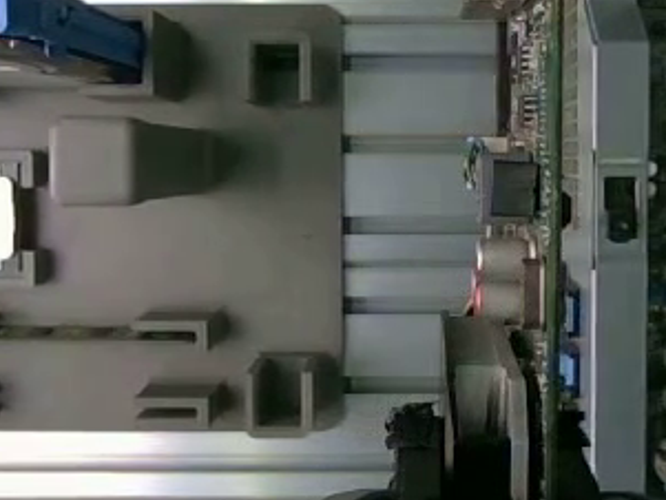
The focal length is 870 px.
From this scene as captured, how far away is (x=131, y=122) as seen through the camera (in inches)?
11.46

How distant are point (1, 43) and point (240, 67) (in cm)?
15.1

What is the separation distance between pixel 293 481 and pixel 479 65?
8.91 inches

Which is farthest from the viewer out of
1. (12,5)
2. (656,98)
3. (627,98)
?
(656,98)

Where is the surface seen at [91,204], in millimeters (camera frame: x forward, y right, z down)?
(295, -78, -15)

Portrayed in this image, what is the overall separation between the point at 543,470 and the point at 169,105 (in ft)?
1.114

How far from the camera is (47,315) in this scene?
1.464 feet

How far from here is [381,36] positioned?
1.378 feet

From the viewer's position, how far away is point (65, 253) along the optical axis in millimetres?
443

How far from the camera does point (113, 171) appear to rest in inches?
11.48

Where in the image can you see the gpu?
(534, 94)

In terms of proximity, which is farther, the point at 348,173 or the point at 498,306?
the point at 348,173

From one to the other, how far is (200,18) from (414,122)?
115mm

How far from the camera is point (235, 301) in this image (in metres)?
0.437

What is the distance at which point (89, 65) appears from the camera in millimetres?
352

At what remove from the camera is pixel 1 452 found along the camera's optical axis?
18.36 inches

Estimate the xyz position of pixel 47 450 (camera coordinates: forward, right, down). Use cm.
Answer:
(46.3, -14.2, 10.0)

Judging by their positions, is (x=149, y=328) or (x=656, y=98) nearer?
(x=656, y=98)
